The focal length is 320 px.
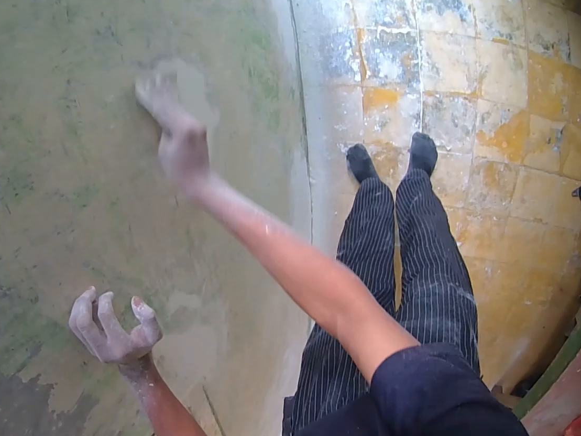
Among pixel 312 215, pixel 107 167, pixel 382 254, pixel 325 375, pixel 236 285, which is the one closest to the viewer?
pixel 107 167

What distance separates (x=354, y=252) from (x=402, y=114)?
500 millimetres

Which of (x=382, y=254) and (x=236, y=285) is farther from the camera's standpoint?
(x=382, y=254)

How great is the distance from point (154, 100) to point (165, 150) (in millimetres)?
71

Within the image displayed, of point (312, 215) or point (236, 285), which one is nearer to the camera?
point (236, 285)

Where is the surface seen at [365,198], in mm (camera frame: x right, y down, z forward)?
(258, -69, 1088)

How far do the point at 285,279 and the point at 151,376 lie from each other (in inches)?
8.42

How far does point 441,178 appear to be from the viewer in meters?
1.071

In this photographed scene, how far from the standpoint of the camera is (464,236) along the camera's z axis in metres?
1.147

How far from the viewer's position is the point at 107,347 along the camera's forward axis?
0.279 m

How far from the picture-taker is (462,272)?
61.2 centimetres

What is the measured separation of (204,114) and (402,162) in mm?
793

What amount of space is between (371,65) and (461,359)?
0.946 m

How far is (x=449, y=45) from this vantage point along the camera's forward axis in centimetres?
82.6

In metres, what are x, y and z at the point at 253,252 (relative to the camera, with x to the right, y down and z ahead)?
(-0.045, 0.041, 0.385)

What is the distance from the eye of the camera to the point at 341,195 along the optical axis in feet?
4.106

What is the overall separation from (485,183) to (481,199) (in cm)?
6.4

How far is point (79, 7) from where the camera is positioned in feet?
0.797

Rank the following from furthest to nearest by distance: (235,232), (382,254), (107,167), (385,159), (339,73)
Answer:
(385,159), (339,73), (382,254), (235,232), (107,167)

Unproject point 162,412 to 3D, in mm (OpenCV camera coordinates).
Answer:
(-153, 252, 335)

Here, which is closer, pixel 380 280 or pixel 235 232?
pixel 235 232

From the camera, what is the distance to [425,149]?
1021 mm

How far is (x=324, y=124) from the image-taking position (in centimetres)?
111.8
